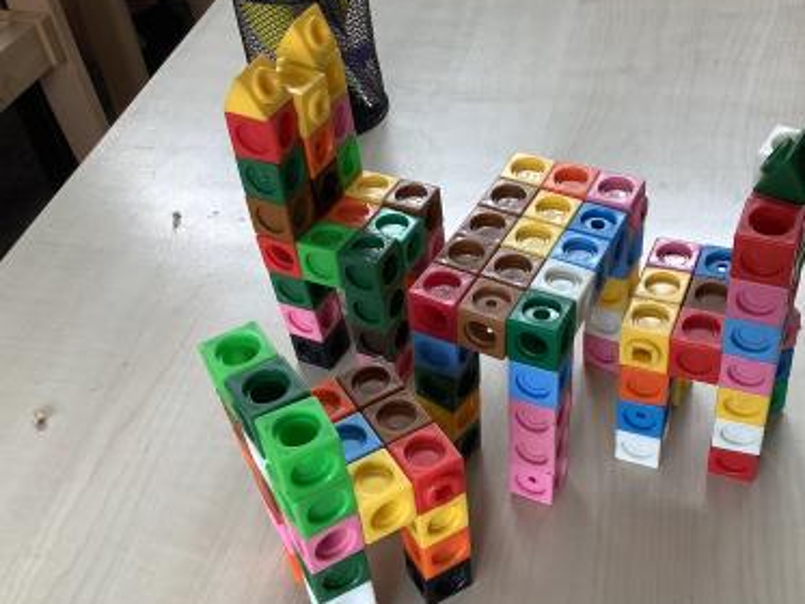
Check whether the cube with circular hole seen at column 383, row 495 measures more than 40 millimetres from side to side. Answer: No
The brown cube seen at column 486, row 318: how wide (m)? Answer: ~0.018 metres
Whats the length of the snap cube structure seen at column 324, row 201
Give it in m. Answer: ~0.137 metres
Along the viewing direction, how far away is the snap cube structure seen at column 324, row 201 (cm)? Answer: ~61.5 centimetres
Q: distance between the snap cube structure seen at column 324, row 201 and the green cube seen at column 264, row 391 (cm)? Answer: ~12.3 centimetres
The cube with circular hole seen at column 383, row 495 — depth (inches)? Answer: ~20.2 inches
